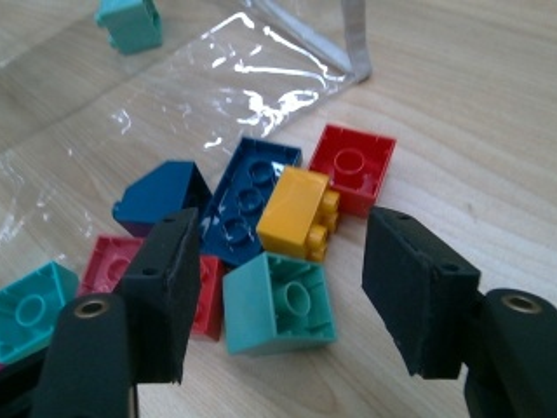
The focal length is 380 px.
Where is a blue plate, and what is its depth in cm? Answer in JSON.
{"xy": [246, 199], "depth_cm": 17.7}
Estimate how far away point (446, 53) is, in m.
0.21
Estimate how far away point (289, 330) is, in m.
0.14
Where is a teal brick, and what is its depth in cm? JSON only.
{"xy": [279, 303], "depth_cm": 13.9}
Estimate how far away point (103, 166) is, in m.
0.21
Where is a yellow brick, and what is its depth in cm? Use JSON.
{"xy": [300, 211], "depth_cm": 14.6}
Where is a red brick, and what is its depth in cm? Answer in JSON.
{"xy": [354, 164], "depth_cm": 16.8}
